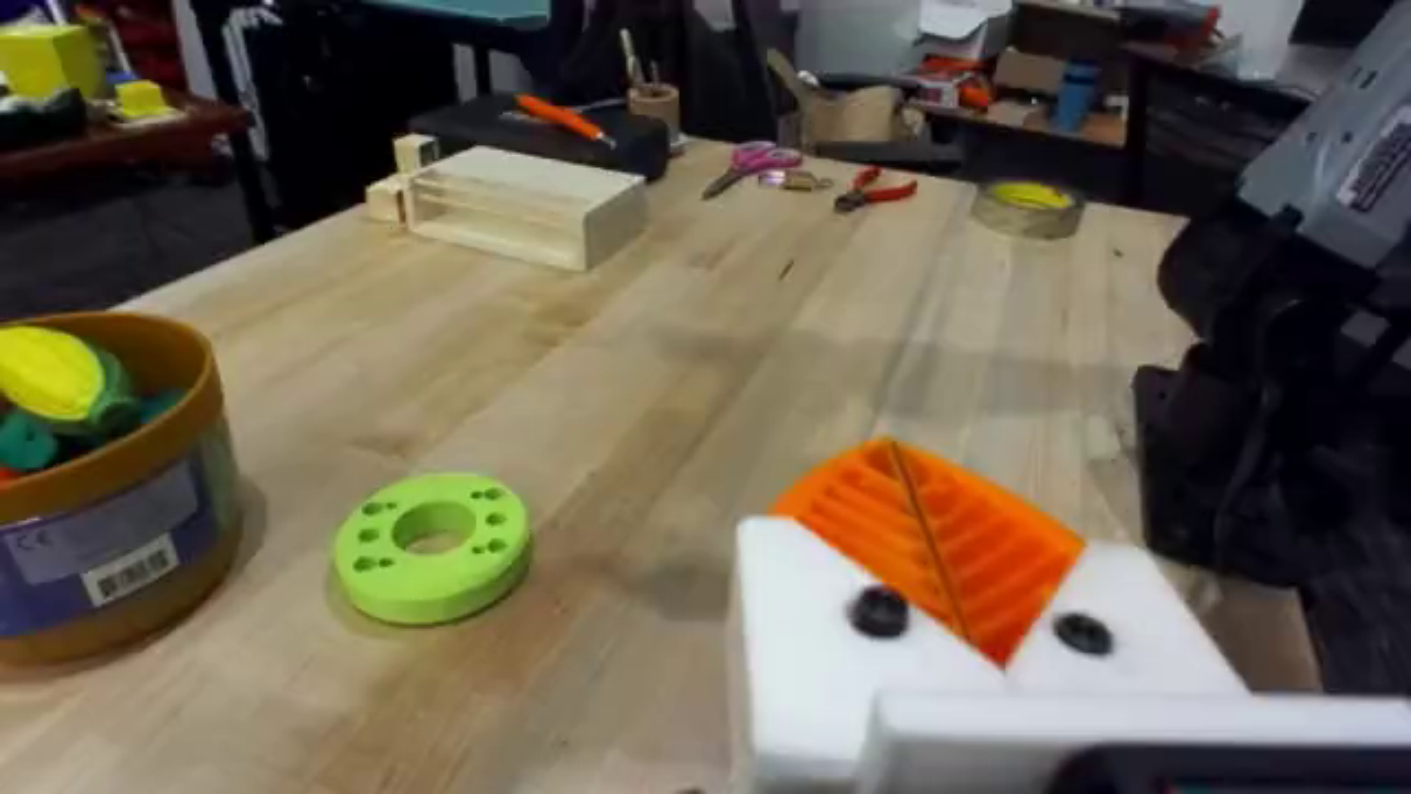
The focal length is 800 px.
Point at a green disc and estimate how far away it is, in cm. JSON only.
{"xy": [433, 537], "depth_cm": 39.5}
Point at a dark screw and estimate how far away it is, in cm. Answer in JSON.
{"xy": [878, 607], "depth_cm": 11.5}
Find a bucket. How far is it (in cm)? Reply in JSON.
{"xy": [120, 521], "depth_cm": 30.3}
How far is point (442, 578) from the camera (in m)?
0.349
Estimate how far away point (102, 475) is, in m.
0.290
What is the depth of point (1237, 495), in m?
0.415
